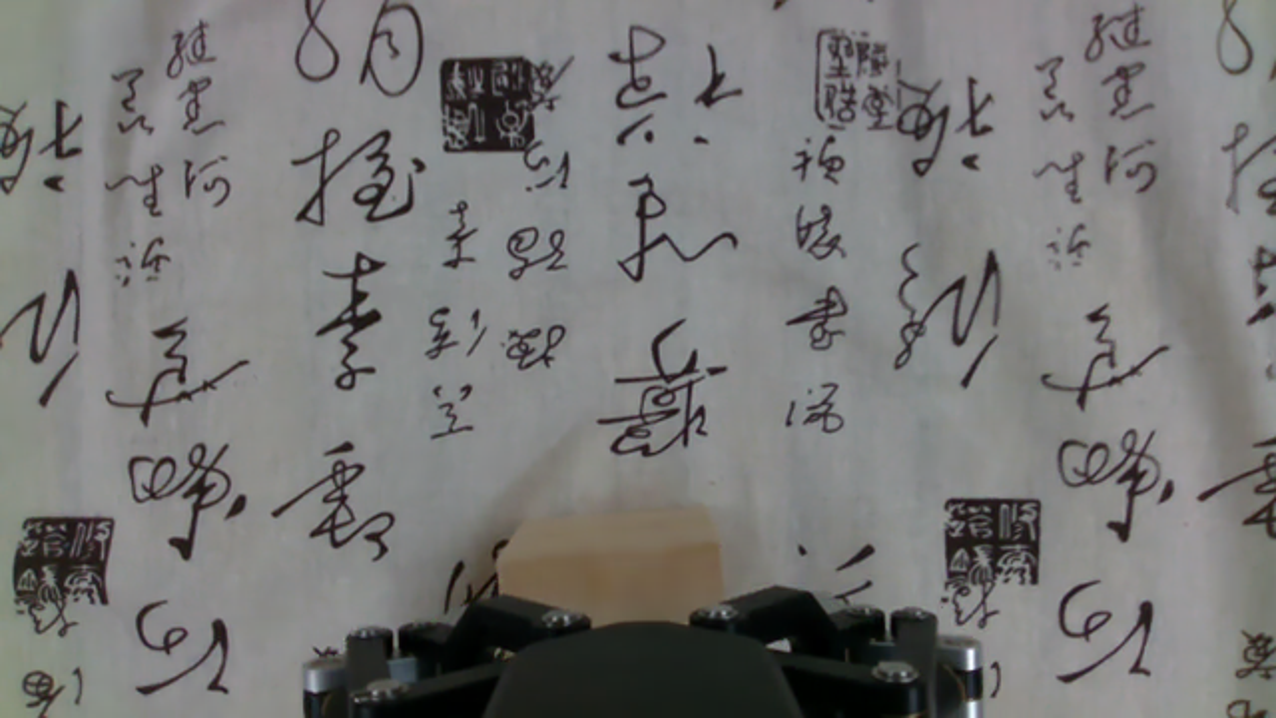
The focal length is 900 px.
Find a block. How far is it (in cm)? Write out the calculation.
Location: (627, 567)
Edge pixels: (500, 578), (721, 563)
Size in pixels = √((721 − 500)² + (578 − 563)²) = 222 px
Real size ≈ 5.8 cm
Distance from the camera = focal length × real size ÷ size in pixels = 900 × 5.8 ÷ 222 = 23.5 cm
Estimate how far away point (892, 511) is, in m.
0.295
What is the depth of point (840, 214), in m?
0.293
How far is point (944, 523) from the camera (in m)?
0.295
